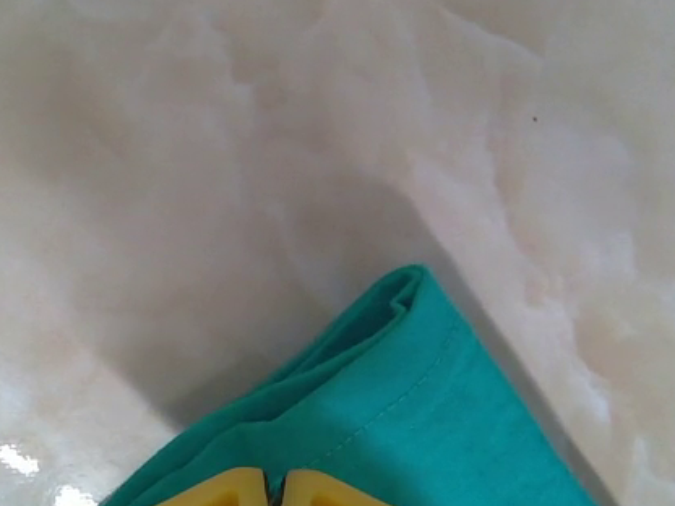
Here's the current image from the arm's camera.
Find the distance between the surface at (318, 500) and the camera.
3.2 inches
Distance between the surface at (8, 336) and the surface at (245, 505) please
2.8 inches
closest to cam between the surface at (179, 130) and the surface at (515, 433)?
the surface at (179, 130)
Does the surface at (67, 28) or the surface at (245, 505) sit farther from the camera?
the surface at (67, 28)
How far apart, point to point, are the surface at (318, 500) and the surface at (515, 433)?
3.0 inches
Please verify whether the lens is less than 3.6 inches from the surface at (609, 394). (yes/no)
no
What's the spatial distance between the surface at (609, 394) and the surface at (67, 28)?
5.5 inches
